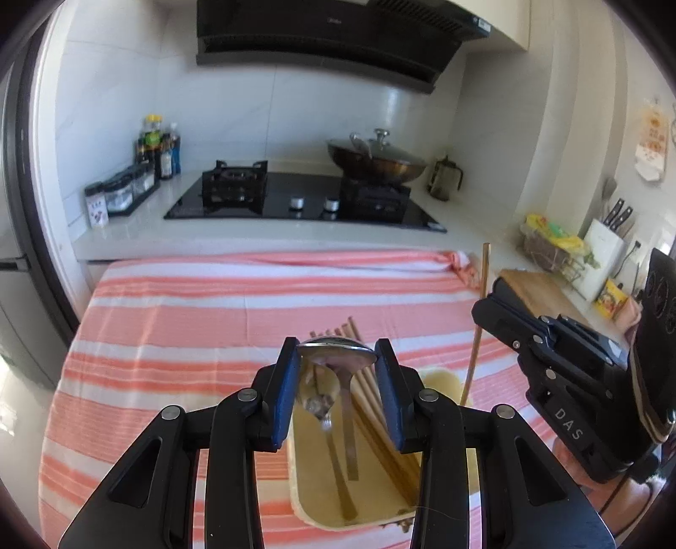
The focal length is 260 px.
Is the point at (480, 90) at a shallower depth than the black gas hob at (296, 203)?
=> no
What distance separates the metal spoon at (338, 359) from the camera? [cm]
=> It's roughly 11.6 cm from the lens.
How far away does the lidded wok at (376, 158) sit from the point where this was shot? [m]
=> About 0.623 m from the camera.
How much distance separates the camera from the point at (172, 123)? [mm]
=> Looks like 706 mm.
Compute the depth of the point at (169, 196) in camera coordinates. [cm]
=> Around 63.6 cm.
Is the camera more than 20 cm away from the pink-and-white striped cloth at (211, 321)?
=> yes
